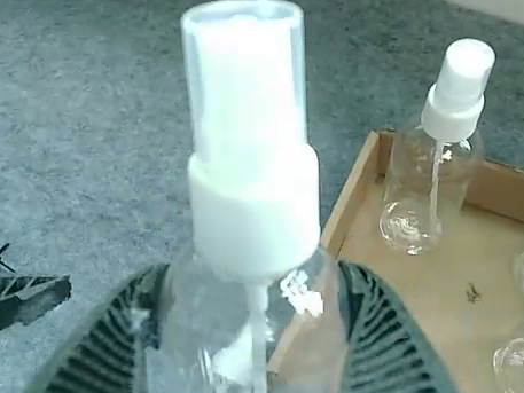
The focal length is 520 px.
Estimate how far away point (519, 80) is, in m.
0.37
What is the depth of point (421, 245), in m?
0.30
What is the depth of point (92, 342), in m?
0.09
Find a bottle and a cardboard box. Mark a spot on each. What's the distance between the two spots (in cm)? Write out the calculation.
Bottle: pixel (438, 148), depth ≈ 22.8 cm
Cardboard box: pixel (507, 199), depth ≈ 29.7 cm
Offset in the image plane ≈ 6.7 cm
Depth offset = 29.7 - 22.8 = 6.9 cm
Total distance = √(offset in the image plane² + depth offset²) = √(6.7² + 6.9²) = 9.6 cm
